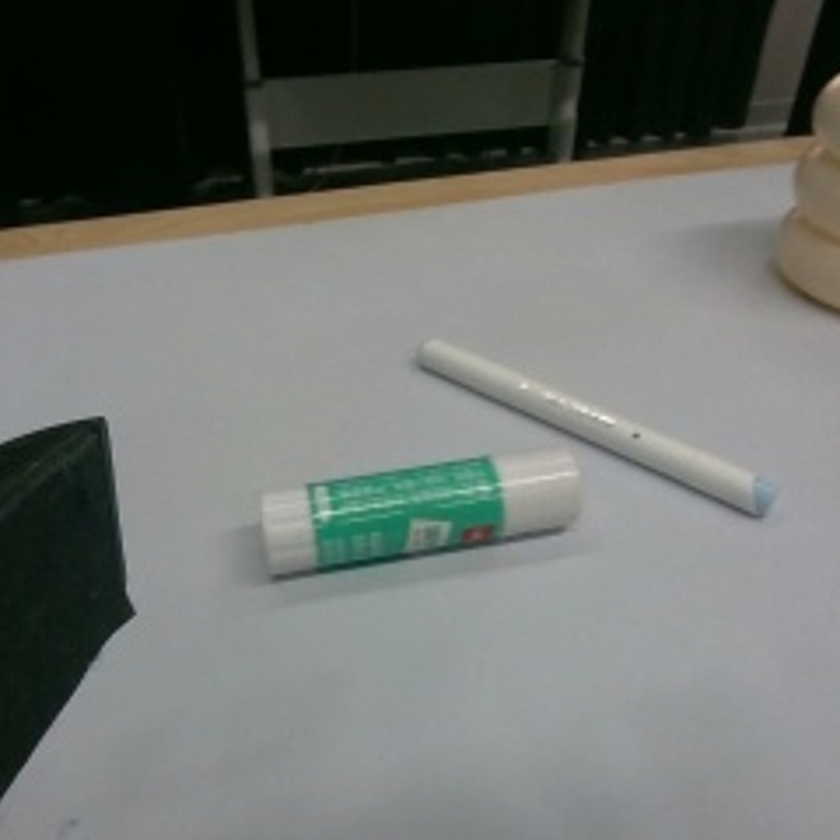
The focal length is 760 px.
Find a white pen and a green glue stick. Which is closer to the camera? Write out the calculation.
White pen: at (694, 467), depth ≈ 25.8 cm
Green glue stick: at (341, 523), depth ≈ 22.0 cm
Comparison: 22.0 < 25.8
Answer: green glue stick
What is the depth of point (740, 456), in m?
0.278
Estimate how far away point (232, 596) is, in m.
0.224
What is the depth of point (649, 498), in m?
0.260
